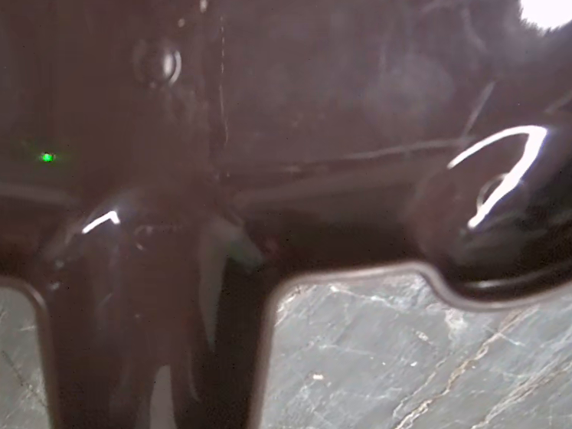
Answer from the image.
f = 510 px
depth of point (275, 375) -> around 14.5 centimeters
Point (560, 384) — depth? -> around 17.4 centimeters
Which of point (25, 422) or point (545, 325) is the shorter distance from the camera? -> point (25, 422)
